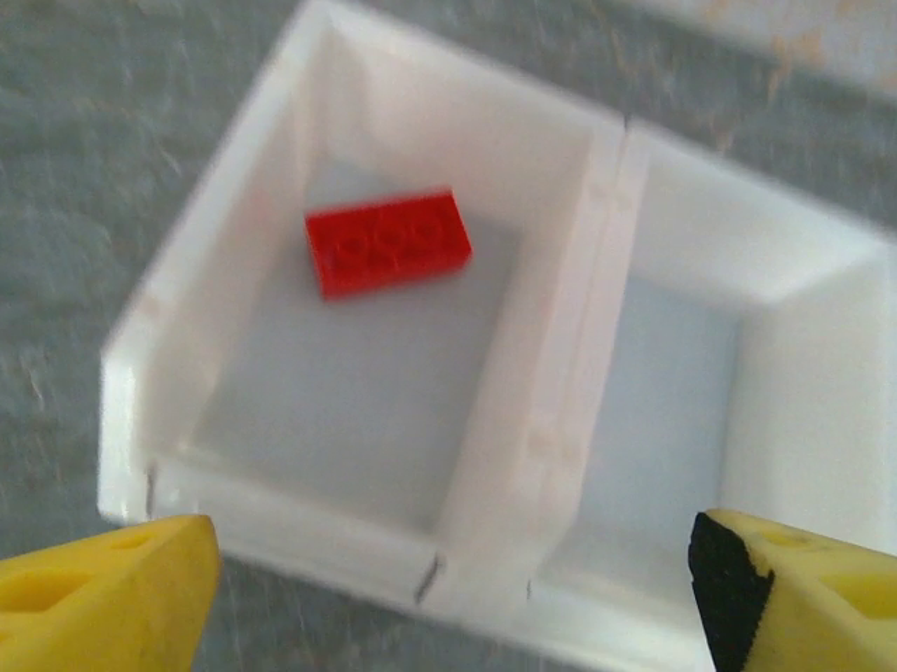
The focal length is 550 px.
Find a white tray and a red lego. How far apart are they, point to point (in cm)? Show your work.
White tray: pixel (443, 448), depth: about 22.7 cm
Red lego: pixel (372, 245), depth: about 22.5 cm
Gap in the image plane: about 8.8 cm
Depth gap = 22.7 - 22.5 = 0.2 cm
Straight-line distance = sqrt(gap in the image plane^2 + depth gap^2) = sqrt(8.8^2 + 0.2^2) = 8.8 cm
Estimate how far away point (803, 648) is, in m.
0.06
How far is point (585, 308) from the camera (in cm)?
17.2
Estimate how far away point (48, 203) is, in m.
0.22
